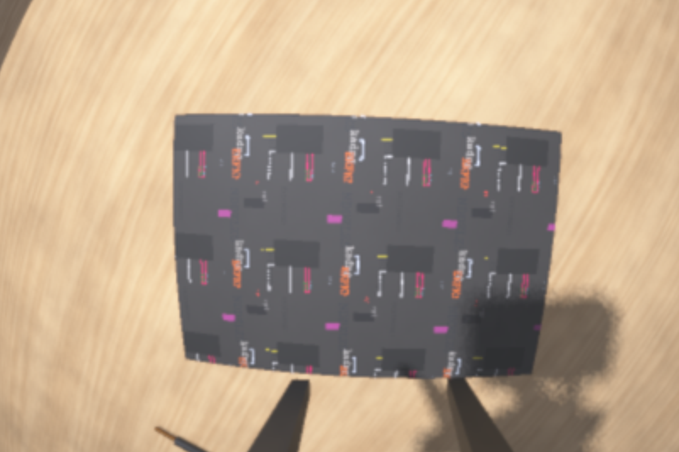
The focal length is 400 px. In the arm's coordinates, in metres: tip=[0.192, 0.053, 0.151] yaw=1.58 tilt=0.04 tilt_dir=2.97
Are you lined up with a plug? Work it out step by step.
Plug: pixel (185, 446)
Where the gripper would land: (376, 285)
Error right in the image ~ -0.140 m
Error up in the image ~ -0.140 m
Image right, in the arm's axes = (cos(yaw), sin(yaw)) = (cos(1.58), sin(1.58)) = (-0.009, 1.000)
Image up, in the arm's axes = (-sin(yaw), cos(yaw)) = (-1.000, -0.009)
Move = error right * image right + error up * image up = -0.140 * (-0.009, 1.000) + (-0.140) * (-1.000, -0.009) = (0.141, -0.139) m
Target = tip + move = (0.192, 0.053) + (0.141, -0.139) = (0.333, -0.086) m
Length of the move = sqrt(0.141**2 + (-0.139)**2) = 0.198 m
Lined up (within 0.02 m)? 0.198 >= 0.02, so no
